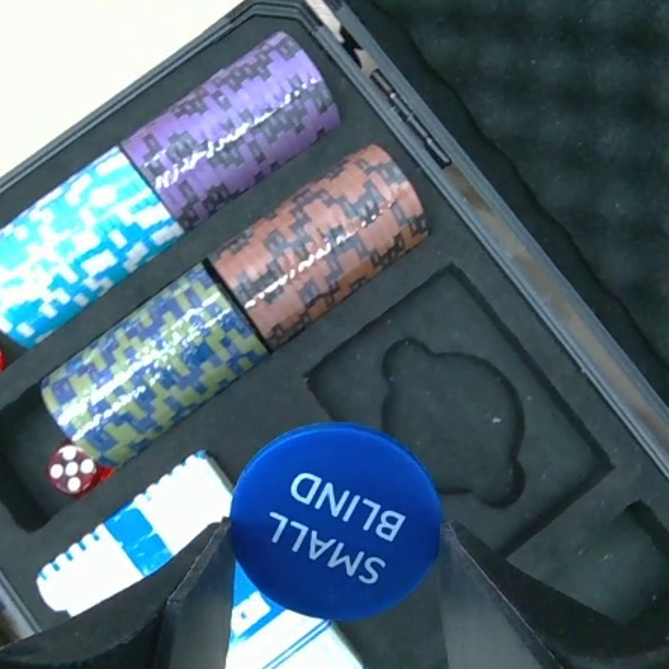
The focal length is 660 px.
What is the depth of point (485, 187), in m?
0.224
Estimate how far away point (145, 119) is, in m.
0.232
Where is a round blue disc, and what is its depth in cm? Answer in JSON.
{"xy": [335, 499], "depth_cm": 14.4}
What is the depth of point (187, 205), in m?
0.221
